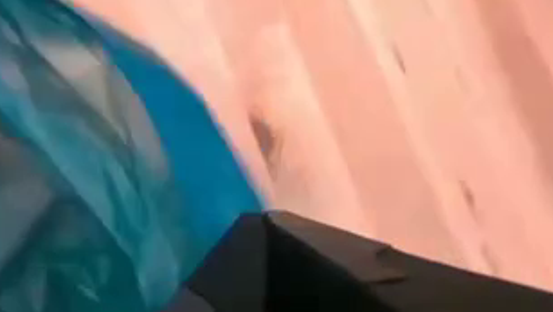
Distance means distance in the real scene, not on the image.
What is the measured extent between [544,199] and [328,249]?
30.8cm

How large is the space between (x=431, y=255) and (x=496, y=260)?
35 mm

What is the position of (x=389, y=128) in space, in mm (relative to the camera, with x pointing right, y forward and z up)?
(68, 370, 17)

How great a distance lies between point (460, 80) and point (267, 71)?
119 mm

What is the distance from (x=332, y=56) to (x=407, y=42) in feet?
0.16

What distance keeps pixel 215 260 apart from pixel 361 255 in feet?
0.07

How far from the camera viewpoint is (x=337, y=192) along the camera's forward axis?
0.37 meters

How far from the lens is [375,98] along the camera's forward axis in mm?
375

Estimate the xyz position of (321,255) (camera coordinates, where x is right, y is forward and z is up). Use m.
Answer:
(0.006, 0.081, -0.013)

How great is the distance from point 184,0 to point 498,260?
259mm

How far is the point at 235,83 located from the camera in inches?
15.18

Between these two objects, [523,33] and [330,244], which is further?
[523,33]

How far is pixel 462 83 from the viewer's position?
0.37 m

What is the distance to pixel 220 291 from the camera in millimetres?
74

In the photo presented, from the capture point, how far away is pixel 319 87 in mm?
380

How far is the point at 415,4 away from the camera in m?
0.39

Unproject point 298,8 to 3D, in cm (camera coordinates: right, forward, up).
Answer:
(1.3, 39.2, 9.9)

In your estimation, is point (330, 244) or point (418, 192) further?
point (418, 192)

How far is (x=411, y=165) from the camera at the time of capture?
1.198 feet

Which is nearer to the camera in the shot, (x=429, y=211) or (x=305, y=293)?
(x=305, y=293)

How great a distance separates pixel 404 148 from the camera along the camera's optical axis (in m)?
0.37
